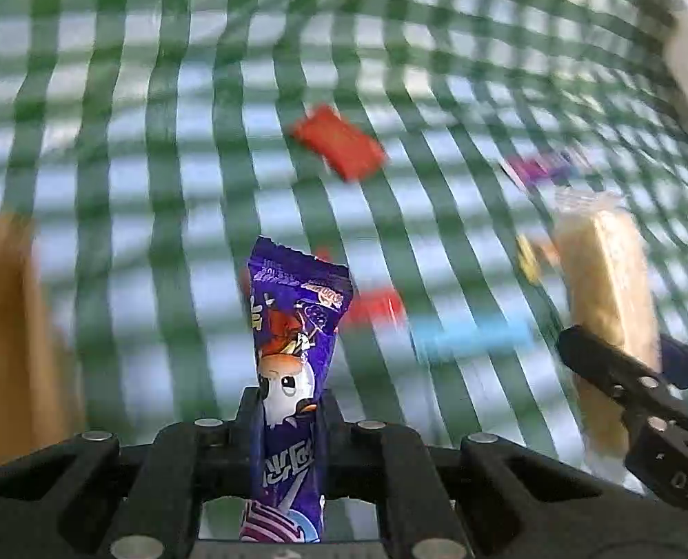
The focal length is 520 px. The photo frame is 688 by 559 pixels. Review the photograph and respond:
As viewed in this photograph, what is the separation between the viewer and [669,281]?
0.501 m

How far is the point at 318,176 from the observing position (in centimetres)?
41.1

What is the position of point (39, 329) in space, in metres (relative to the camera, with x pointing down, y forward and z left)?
(0.020, 0.176, 0.119)

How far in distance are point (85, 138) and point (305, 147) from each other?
182 millimetres

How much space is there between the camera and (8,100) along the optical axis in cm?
33.7

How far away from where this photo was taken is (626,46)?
25.59 inches

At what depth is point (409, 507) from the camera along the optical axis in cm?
7.1

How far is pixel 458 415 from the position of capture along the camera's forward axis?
1.140 feet

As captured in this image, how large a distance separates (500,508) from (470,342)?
31.6 centimetres

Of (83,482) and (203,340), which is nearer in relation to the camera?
(83,482)

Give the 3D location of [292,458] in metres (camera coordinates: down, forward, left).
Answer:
(0.046, 0.125, 0.013)

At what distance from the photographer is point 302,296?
0.142m

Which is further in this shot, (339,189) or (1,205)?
(339,189)

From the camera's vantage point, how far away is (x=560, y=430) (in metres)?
0.364

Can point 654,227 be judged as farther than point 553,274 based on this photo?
Yes

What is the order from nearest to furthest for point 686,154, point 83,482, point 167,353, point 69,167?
point 83,482
point 167,353
point 69,167
point 686,154

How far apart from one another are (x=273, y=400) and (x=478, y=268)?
319 millimetres

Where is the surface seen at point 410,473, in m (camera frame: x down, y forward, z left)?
(0.033, 0.082, -0.012)

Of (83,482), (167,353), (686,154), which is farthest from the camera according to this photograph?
(686,154)

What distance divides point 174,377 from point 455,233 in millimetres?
256

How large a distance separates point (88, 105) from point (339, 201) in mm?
222

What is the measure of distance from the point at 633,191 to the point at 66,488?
2.126 ft

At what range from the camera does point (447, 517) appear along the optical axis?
0.068 metres
